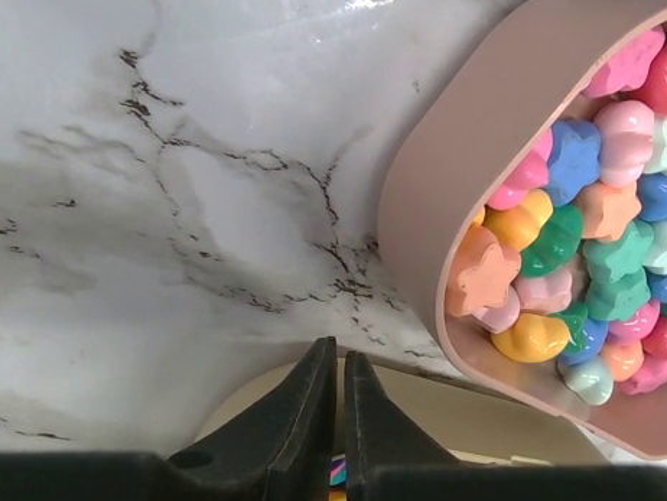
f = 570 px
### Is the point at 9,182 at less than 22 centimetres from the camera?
yep

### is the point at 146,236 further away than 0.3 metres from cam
nope

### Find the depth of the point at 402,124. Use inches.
approximately 5.8 inches

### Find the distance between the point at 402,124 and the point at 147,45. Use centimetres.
approximately 6.3 centimetres

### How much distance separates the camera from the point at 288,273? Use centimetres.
approximately 15.9 centimetres

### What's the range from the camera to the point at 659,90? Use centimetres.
approximately 14.5 centimetres

